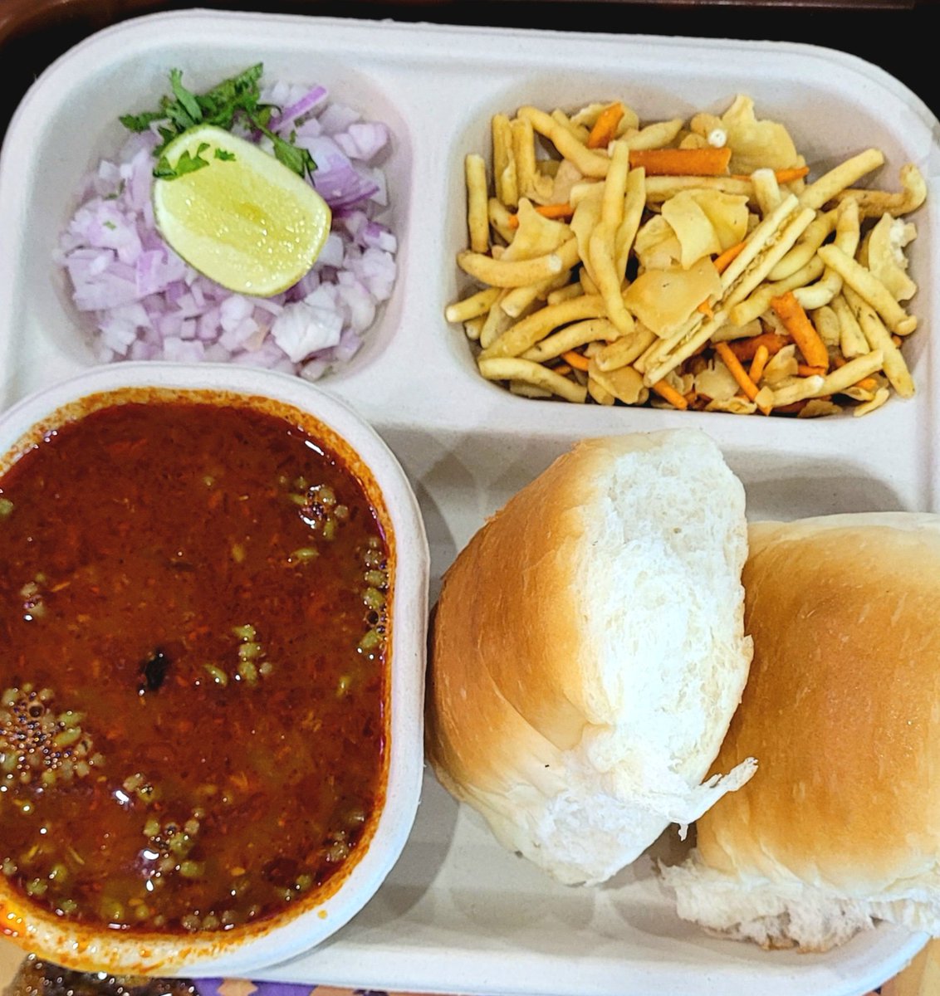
> how far away is the surface at 374,148 from the camera in this shot
Report lengths in centimetres. Return JSON.
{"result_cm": 32.1}
> What's the range from the camera to the cilantro garnish in centimetres? Return JSON.
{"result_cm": 31.0}
> Tell me how far into the scene the white bread roll at 594,652 sits, measured from the camera. Report lengths in centimetres. Return JSON.
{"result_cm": 23.5}
> How far away does the lime slice sit from the point where this was shot in centimetres? Return JSON.
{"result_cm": 29.7}
